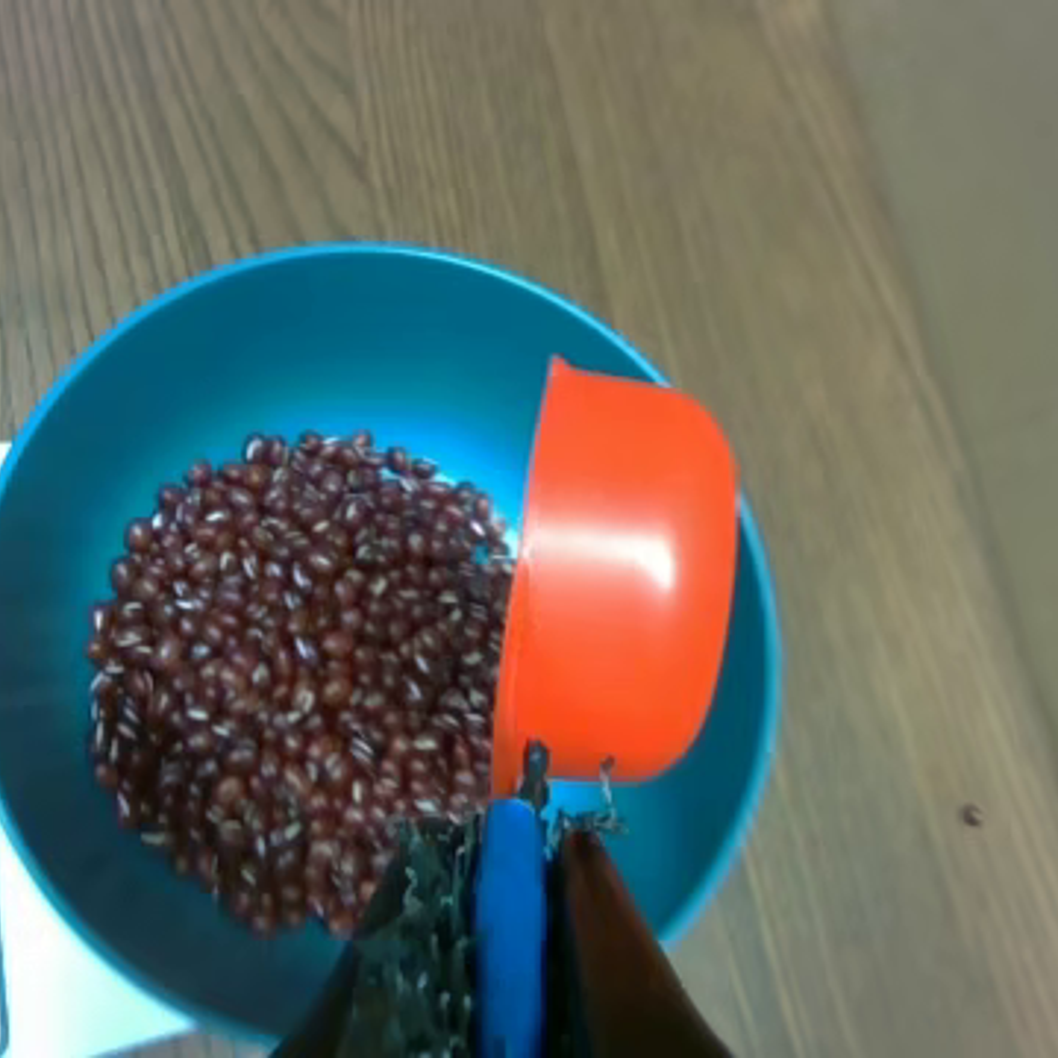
Input: Can the hand, opened 4.4 cm, get around the orange scoop seen at column 615, row 627?
Output: yes
Input: Quick question, how long is the orange scoop seen at column 615, row 627 (centimeters)?
Output: Maybe 5.5 cm.
Input: Give the 3D distance separating the bowl seen at column 386, row 339 and the orange scoop seen at column 615, row 627. I need it in centimeters.
Output: Around 14.0 cm.
Input: The orange scoop seen at column 615, row 627 or the bowl seen at column 386, row 339: which one is nearer the camera?
Output: The orange scoop is closest.
